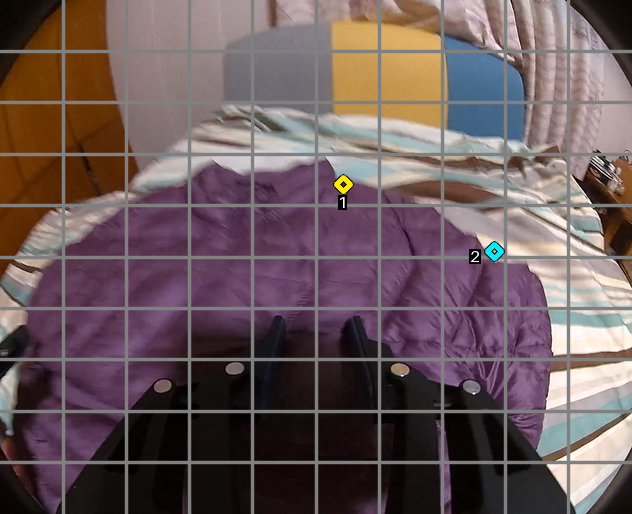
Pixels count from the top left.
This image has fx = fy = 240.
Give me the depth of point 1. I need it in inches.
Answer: Close to 9.2 inches.
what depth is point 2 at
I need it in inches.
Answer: Its depth is about 8.2 inches.
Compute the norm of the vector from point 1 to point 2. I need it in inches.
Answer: Around 7.0 inches, point to point.
